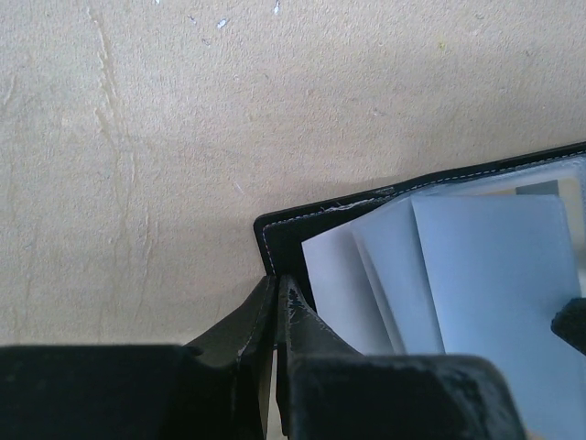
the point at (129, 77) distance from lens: 12.6 cm
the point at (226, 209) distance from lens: 14.3 cm
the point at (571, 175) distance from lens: 14.3 cm
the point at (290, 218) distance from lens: 14.5 cm
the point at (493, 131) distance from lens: 14.4 cm
